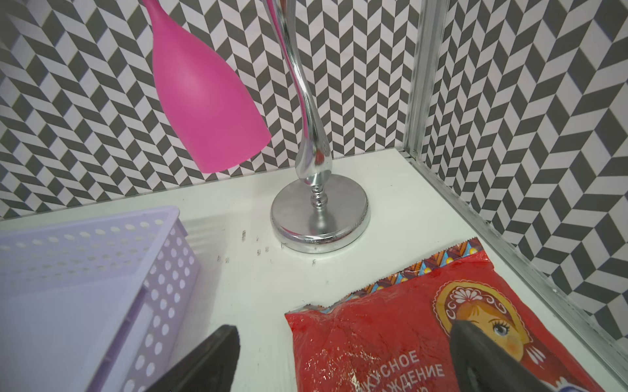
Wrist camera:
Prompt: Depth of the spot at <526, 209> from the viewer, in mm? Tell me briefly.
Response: Roughly 295 millimeters from the viewpoint.

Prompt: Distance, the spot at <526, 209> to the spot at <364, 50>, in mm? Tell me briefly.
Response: About 339 millimeters apart.

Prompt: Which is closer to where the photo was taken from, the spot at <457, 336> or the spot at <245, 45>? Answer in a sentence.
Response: That's the spot at <457, 336>.

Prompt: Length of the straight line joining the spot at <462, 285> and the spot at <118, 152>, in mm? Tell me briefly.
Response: Somewhere around 537 millimeters.

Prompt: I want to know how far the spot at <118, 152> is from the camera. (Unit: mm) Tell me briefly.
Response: Estimated at 376 millimeters.

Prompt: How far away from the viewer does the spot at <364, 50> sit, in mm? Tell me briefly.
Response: About 383 millimeters from the camera.

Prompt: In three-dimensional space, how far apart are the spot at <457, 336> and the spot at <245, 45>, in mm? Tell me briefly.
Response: Somewhere around 415 millimeters.

